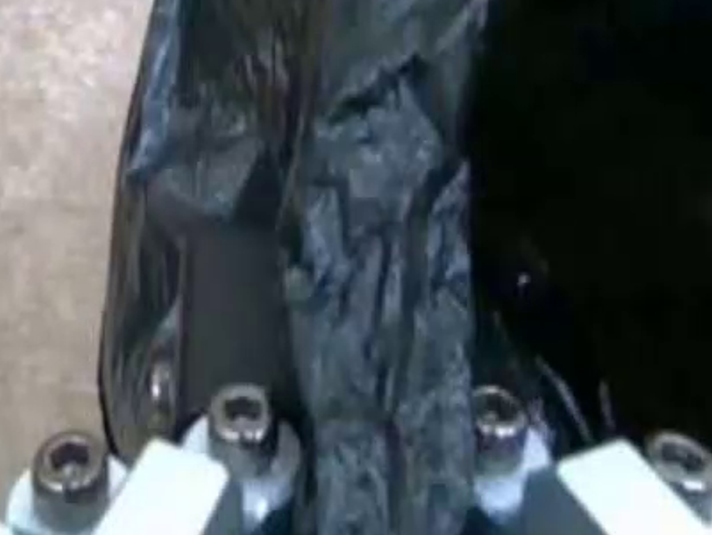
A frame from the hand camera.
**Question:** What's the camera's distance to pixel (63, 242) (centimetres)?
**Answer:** about 47.7 cm

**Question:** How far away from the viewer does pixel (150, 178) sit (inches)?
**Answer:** about 5.4 in

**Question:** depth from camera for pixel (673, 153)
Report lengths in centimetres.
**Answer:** about 22.8 cm

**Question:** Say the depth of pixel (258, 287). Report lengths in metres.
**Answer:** about 0.112 m

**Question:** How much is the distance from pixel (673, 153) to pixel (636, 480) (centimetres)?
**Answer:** about 15.2 cm

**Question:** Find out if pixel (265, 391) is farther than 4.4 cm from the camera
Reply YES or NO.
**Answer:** YES

